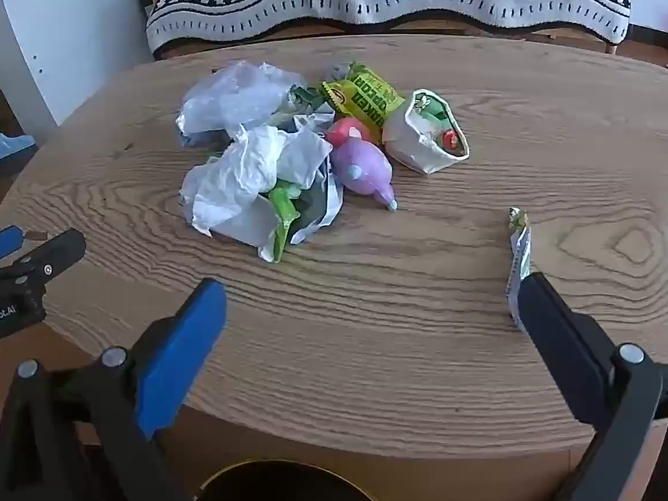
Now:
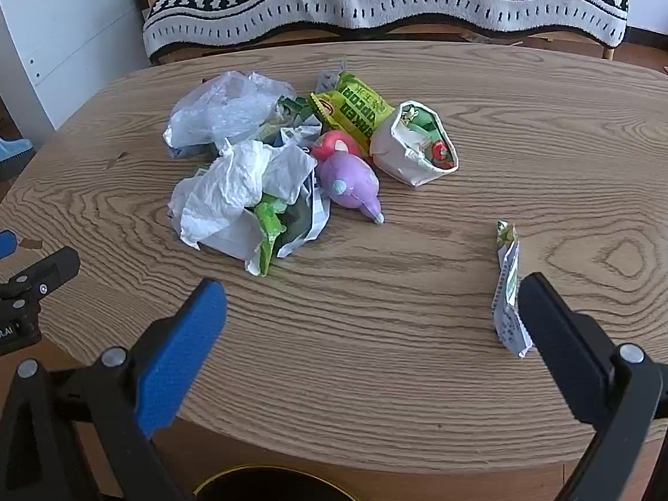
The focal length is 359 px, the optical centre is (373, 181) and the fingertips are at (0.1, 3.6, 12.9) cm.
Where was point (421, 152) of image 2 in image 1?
[433, 140]
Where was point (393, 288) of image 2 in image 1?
[407, 274]
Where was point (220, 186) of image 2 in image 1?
[235, 172]
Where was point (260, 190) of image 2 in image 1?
[274, 175]
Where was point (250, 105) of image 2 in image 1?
[261, 94]
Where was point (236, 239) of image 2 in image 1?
[249, 226]
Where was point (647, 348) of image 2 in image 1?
[650, 343]
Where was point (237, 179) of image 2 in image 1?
[252, 165]
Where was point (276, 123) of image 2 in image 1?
[288, 111]
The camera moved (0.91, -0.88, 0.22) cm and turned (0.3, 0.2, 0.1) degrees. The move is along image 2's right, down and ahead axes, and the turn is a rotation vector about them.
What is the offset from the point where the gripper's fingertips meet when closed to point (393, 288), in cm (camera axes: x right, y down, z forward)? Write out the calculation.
Same point in image 1: (407, 274)
Lens distortion: small
With the camera's turn undone = (407, 274) rotated by (-0.3, -0.2, -0.1) degrees = (406, 276)
Shift in x = 406 - 393 = 13 px
Pixels from centre = 406 - 373 = 33 px
Depth = (focal length * move right - pixels from centre * move ahead) / shift = (359 * 0.91 - 33 * 0.22) / 13 = (326.69 - 7.26) / 13 = 319.43 / 13 = 24.6 cm
Right of the camera ~ 1.4 cm
Down from the camera ~ 7.6 cm
Offset = (right, down, depth) - fingertips = (1.4, 7.6, 24.6) - (0.1, 3.6, 12.9) = (1.3, 4.0, 11.7) cm
Is that point where the fingertips would close? no
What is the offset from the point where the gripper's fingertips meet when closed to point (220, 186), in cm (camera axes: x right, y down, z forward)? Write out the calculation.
Same point in image 1: (235, 172)
Lens distortion: too large to triangulate
Depth ~ 23.8 cm
Right of the camera ~ -10.8 cm
Down from the camera ~ 0.4 cm
Offset = (right, down, depth) - fingertips = (-10.8, 0.4, 23.8) - (0.1, 3.6, 12.9) = (-10.9, -3.2, 10.9) cm
Is that point where the fingertips would close? no
